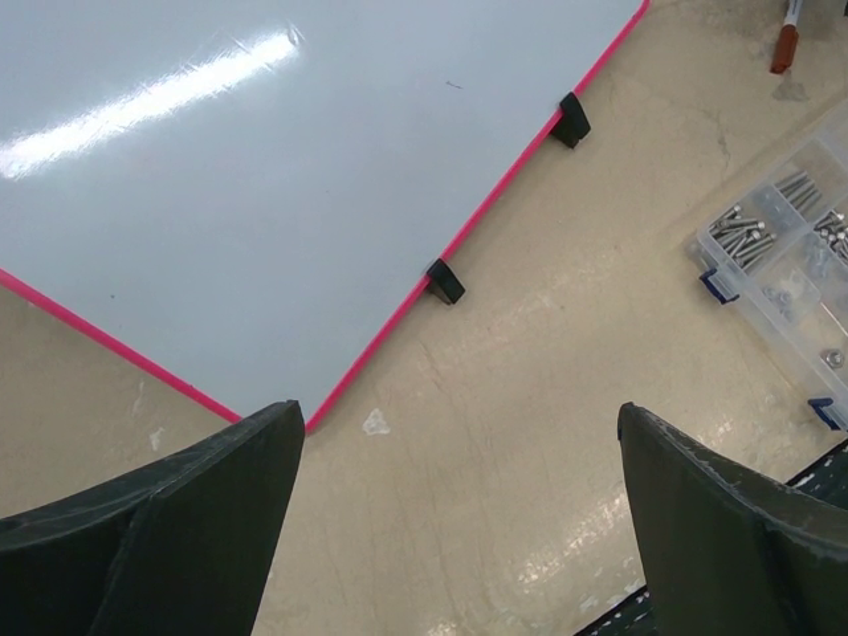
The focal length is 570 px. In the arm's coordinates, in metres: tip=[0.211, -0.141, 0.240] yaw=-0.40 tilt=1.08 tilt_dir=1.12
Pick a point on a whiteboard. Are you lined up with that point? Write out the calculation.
Whiteboard: at (212, 166)
Where the gripper would land if lowered vertically: (435, 441)
Gap right in the picture ≈ -0.118 m
Gap up in the picture ≈ 0.131 m
Picture right, in the arm's axes = (cos(yaw), sin(yaw)) = (cos(-0.40), sin(-0.40)) = (0.921, -0.389)
Picture up, in the arm's axes = (-sin(yaw), cos(yaw)) = (0.389, 0.921)
Move = gap right × picture right + gap up × picture up = -0.118 × (0.921, -0.389) + 0.131 × (0.389, 0.921) = (-0.058, 0.167) m
New position = tip + move = (0.211, -0.141) + (-0.058, 0.167) = (0.153, 0.026) m
Distance to move = √((-0.058)² + 0.167²) = 0.177 m
Lined up (within 0.02 m)? 0.177 ≥ 0.02, so no
